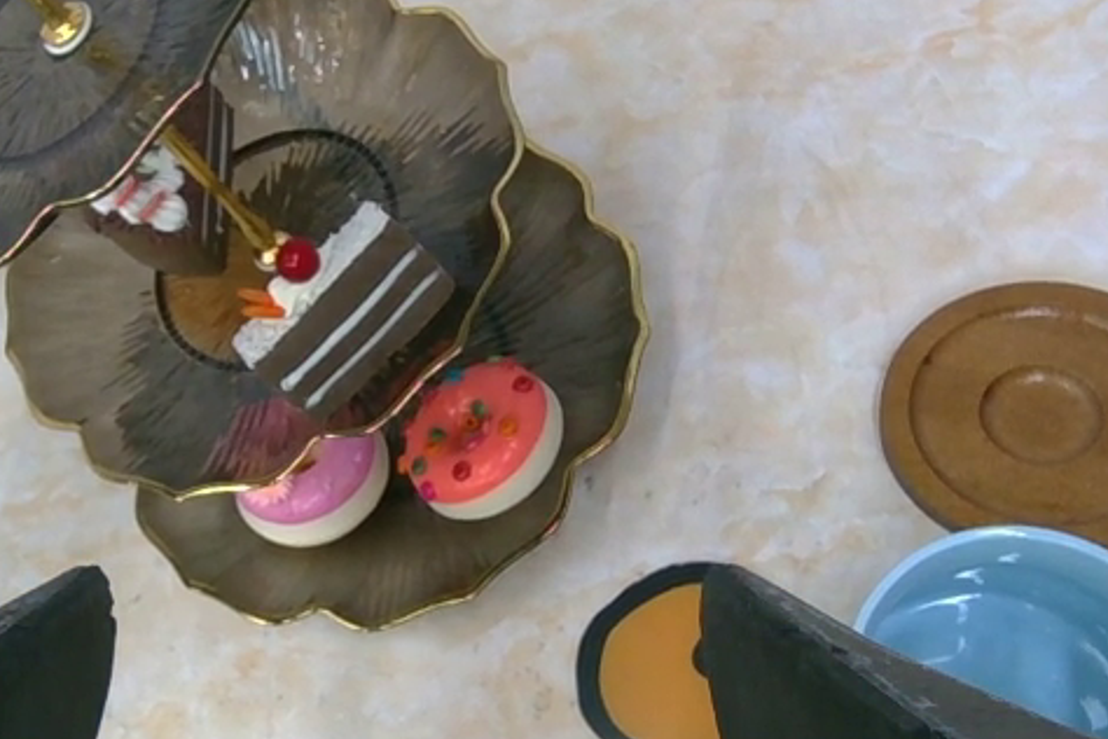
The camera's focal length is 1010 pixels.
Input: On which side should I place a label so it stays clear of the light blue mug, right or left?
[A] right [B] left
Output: B
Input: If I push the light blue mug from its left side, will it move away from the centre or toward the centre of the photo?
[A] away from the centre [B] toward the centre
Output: A
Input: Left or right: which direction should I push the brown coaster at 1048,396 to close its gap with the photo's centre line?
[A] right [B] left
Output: B
